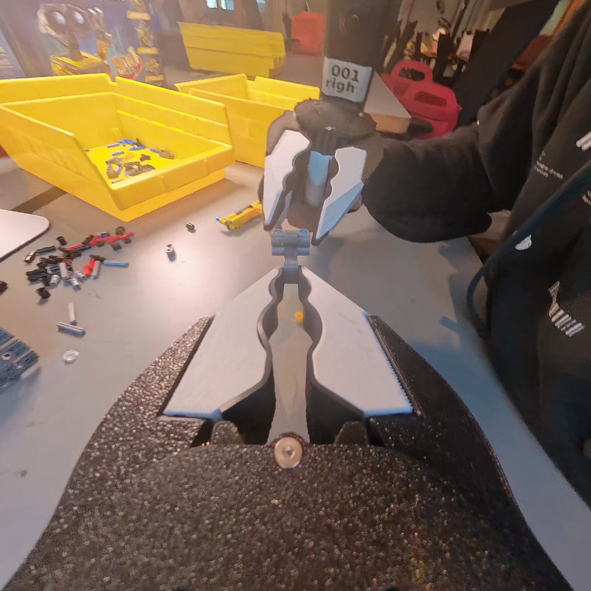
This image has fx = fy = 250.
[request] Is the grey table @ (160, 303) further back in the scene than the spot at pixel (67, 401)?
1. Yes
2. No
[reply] 1
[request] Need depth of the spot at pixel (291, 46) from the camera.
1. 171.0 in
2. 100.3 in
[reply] 2
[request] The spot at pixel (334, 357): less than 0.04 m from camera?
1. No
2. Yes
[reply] 1
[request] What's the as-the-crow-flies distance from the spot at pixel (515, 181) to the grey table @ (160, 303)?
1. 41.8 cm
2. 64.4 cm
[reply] 1
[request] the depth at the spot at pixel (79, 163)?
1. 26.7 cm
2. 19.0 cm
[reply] 1
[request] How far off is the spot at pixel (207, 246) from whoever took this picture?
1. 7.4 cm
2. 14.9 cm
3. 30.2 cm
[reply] 3
